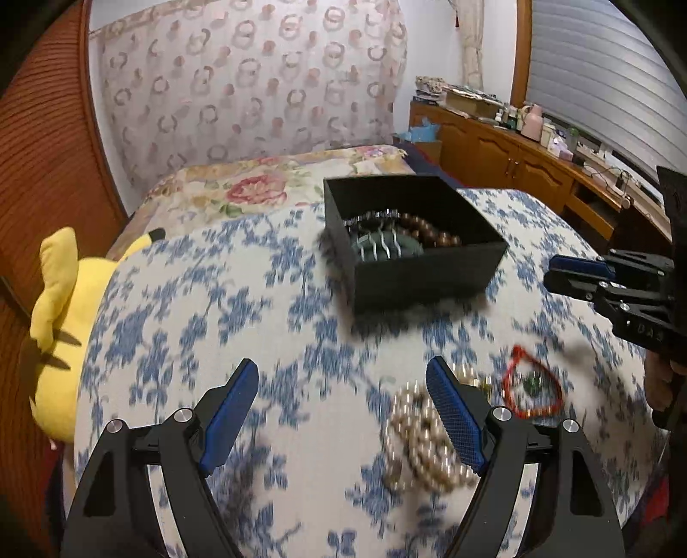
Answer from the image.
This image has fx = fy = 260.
the spot at (290,330) behind the spot at (436,463) (depth) ... 0.075 m
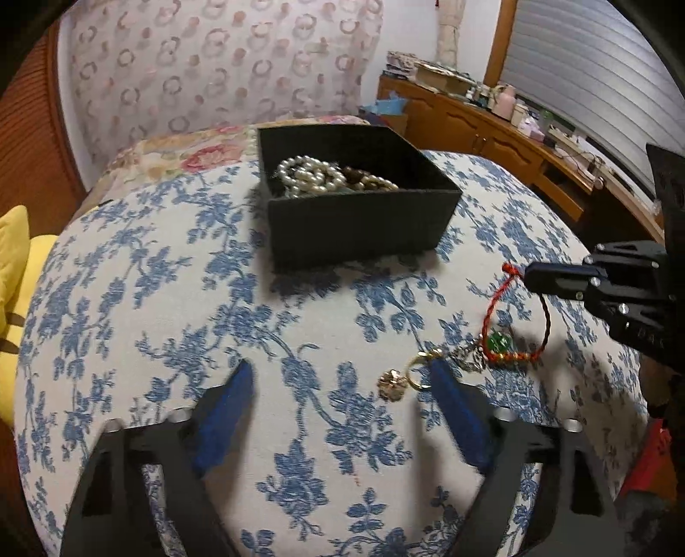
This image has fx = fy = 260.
the spot at (349,96) behind the spot at (507,158) (depth) ... 0.644 m
